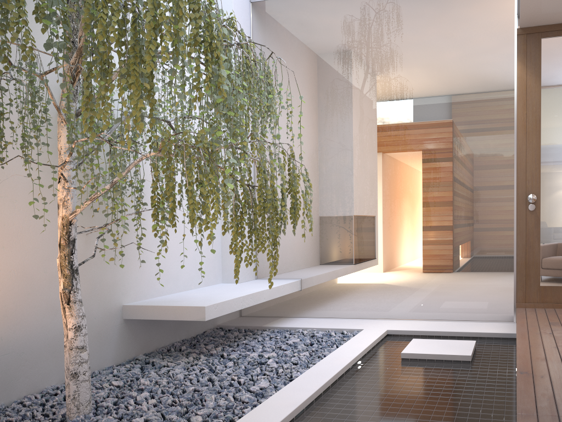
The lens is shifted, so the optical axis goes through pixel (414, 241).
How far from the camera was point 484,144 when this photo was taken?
416 cm

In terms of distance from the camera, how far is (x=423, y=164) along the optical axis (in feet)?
14.1

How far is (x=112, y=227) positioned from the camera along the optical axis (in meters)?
3.25

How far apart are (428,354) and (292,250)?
6.63ft

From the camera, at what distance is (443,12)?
419 cm

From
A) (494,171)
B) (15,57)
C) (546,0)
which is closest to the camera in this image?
(15,57)

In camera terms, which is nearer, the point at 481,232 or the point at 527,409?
the point at 527,409

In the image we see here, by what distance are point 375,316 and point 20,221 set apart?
276cm

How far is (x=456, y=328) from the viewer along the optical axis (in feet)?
13.2

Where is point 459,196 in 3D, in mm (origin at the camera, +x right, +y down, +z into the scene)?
(434, -414, 4228)

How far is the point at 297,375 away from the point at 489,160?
96.0 inches

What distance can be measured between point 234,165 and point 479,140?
2.43 metres

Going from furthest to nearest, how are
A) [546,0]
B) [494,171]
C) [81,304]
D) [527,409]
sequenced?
1. [494,171]
2. [546,0]
3. [81,304]
4. [527,409]

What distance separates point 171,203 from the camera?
203 centimetres

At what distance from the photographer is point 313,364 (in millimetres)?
3167

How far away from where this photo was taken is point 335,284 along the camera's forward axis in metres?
4.53

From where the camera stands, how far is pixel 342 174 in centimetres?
446

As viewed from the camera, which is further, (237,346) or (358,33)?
(358,33)

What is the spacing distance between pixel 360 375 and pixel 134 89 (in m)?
2.06

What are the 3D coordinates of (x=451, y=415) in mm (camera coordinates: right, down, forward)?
(221, 873, 2334)

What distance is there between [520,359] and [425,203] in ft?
6.69

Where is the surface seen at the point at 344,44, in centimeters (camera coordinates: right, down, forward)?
(-67, -189, 440)

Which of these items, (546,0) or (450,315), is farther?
(450,315)
